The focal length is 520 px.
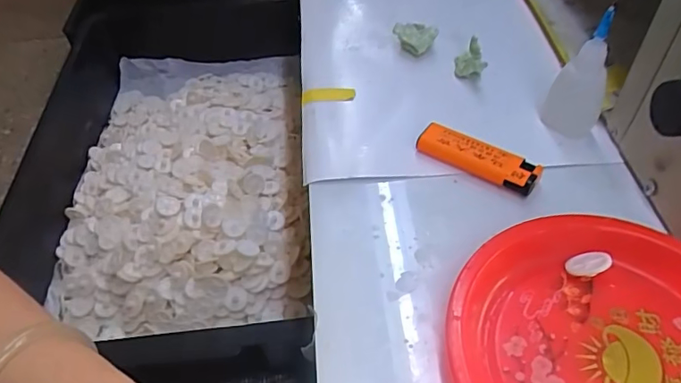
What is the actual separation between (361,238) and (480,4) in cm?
66.5

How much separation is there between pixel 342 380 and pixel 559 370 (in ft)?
0.342

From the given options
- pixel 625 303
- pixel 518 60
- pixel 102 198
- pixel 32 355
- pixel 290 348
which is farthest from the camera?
pixel 518 60

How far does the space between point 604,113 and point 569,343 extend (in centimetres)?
17.9

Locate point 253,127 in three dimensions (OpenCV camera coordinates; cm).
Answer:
(-10.4, -7.7, 61.9)

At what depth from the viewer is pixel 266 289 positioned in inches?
18.70

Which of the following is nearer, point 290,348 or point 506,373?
point 506,373

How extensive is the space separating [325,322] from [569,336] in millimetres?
124

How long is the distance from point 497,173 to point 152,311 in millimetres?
333

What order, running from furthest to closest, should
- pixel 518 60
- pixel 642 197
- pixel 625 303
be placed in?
pixel 518 60
pixel 642 197
pixel 625 303

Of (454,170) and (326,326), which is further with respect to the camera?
(454,170)

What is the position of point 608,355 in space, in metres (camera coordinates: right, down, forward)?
(0.130, 0.080, 0.251)

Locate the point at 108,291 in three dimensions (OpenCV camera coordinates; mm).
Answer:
(-221, 95, 491)

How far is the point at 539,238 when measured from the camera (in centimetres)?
28.7

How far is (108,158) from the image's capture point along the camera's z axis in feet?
1.999

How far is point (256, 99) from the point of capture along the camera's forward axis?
2.223 ft

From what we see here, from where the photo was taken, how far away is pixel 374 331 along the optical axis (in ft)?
0.883

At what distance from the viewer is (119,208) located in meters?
0.543

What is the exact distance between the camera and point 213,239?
1.587ft

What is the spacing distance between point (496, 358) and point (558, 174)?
0.137 metres

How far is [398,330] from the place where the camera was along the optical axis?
0.882 ft

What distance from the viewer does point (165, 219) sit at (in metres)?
0.494

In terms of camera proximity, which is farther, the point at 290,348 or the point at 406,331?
the point at 290,348
